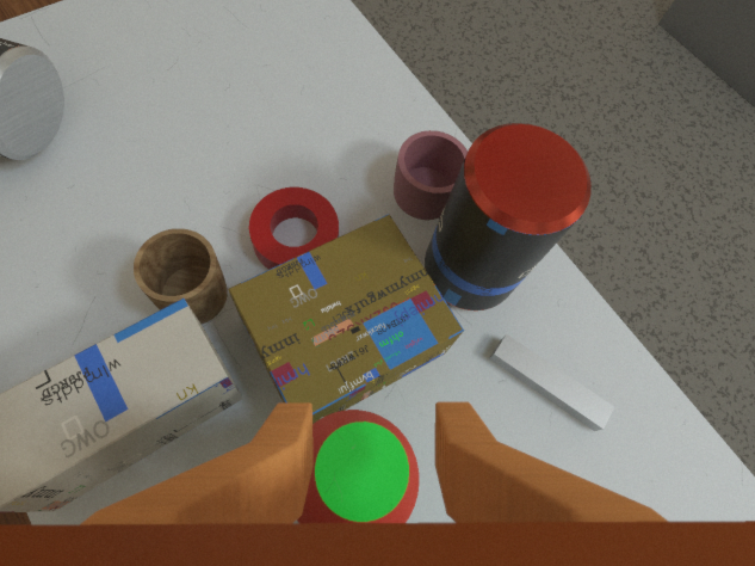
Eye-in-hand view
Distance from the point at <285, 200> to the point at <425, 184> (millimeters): 105
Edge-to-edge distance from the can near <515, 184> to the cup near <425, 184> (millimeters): 10
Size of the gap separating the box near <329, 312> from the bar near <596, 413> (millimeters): 30
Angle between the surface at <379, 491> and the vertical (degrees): 90
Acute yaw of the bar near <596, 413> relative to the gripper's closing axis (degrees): 35
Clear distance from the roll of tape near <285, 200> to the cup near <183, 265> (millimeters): 26
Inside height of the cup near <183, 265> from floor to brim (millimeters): 46
